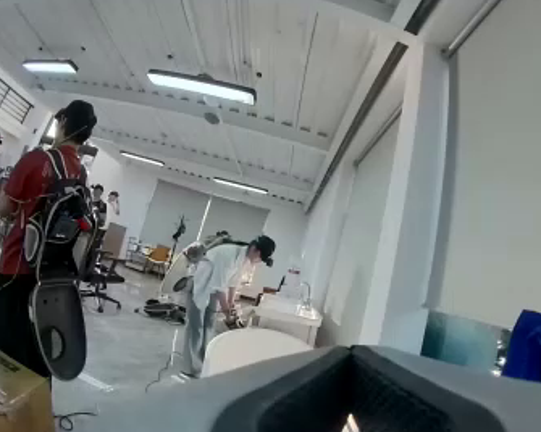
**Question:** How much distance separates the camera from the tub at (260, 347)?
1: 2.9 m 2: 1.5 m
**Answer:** 2

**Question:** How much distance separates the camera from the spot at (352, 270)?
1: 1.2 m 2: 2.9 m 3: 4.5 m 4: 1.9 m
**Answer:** 4

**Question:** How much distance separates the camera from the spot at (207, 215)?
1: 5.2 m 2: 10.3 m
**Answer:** 1

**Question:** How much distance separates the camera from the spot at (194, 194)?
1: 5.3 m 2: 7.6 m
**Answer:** 1

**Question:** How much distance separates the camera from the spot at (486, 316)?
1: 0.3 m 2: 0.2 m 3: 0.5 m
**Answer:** 3

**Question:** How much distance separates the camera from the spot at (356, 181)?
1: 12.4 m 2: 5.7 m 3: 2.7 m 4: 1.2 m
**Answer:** 3

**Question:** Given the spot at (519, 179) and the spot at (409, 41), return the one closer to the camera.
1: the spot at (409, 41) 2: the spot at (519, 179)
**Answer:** 2

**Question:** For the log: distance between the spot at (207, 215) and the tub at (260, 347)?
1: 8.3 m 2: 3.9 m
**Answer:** 2

